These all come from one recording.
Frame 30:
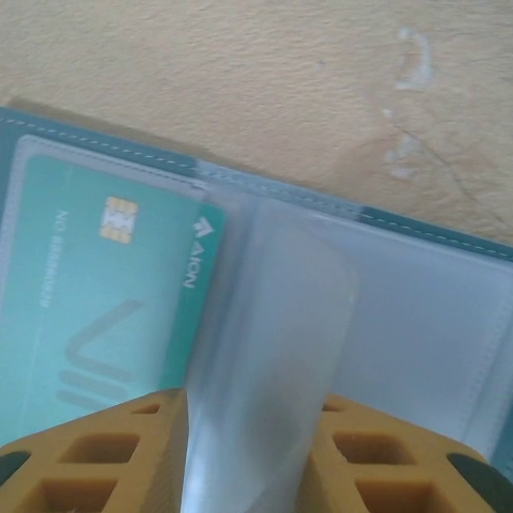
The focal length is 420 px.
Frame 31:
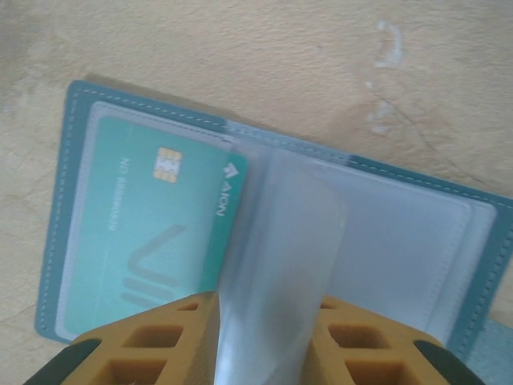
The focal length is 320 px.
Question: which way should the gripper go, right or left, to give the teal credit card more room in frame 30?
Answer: right

